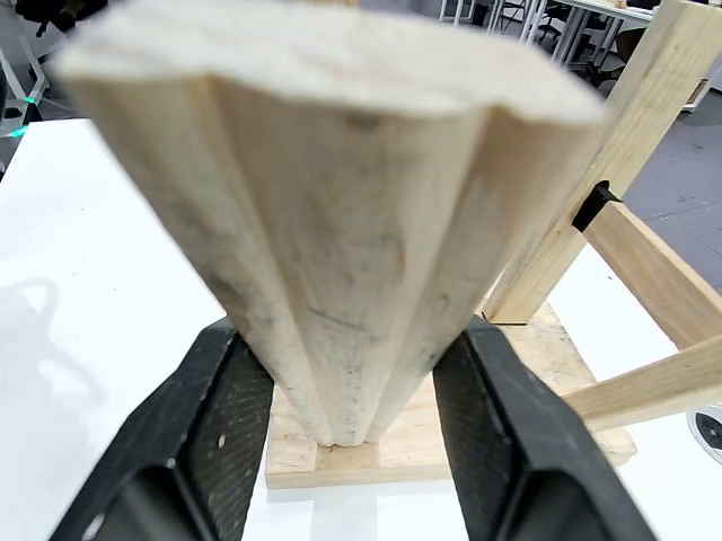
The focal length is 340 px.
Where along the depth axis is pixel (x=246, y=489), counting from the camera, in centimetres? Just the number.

7

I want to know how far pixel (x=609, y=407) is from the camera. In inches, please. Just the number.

6

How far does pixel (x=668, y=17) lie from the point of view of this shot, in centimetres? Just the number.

14

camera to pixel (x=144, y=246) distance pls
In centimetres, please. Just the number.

34

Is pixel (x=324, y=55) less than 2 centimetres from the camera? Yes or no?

no

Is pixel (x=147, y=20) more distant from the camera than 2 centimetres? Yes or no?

yes

